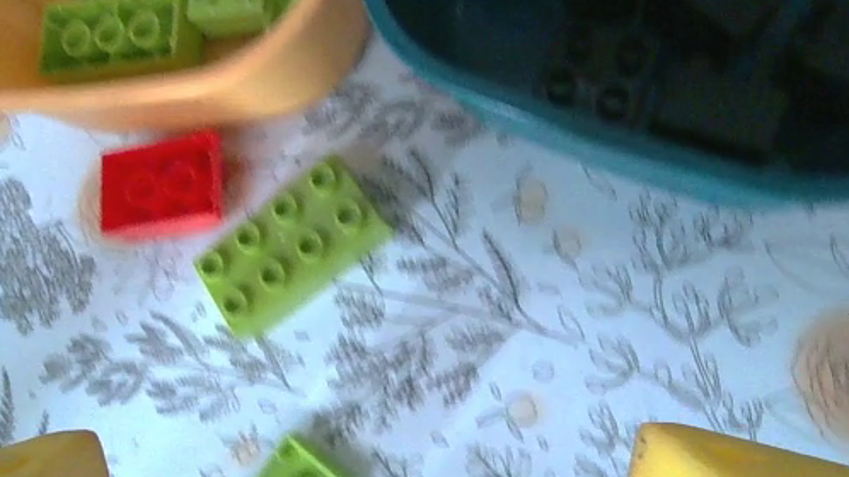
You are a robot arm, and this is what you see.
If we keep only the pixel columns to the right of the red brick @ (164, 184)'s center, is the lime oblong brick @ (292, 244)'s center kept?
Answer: Yes
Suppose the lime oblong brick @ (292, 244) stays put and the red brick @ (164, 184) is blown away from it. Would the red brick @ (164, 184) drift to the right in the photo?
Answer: No
